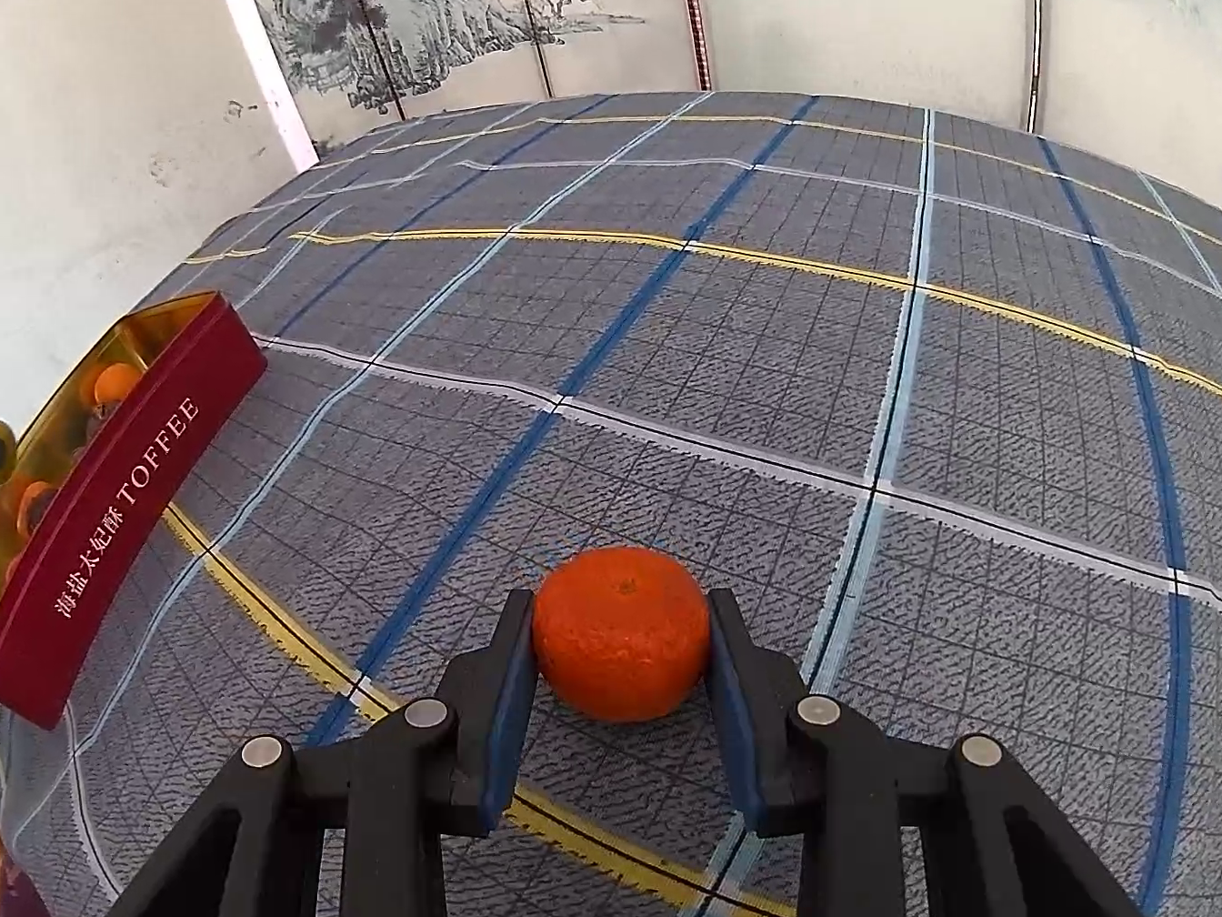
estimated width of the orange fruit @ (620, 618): 33 millimetres
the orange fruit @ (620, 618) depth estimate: 100 millimetres
